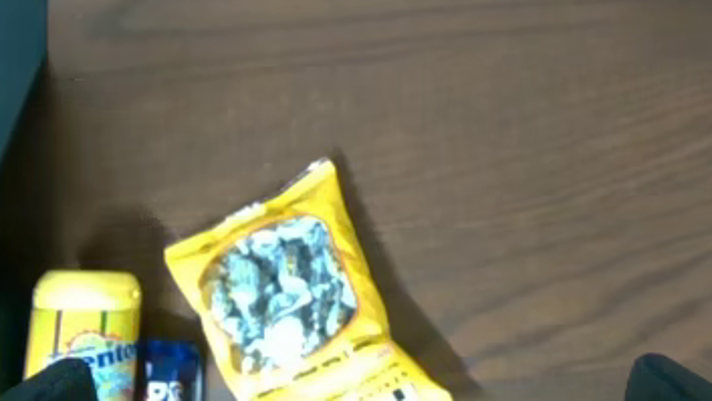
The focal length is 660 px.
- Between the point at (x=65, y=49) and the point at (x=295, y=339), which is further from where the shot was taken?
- The point at (x=65, y=49)
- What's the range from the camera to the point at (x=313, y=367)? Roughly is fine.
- Approximately 34 cm
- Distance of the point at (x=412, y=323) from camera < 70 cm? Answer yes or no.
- Yes
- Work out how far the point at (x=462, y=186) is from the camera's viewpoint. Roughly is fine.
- Approximately 38 cm
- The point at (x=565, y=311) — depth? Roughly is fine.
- Approximately 36 cm
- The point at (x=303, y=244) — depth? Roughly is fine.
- Approximately 36 cm
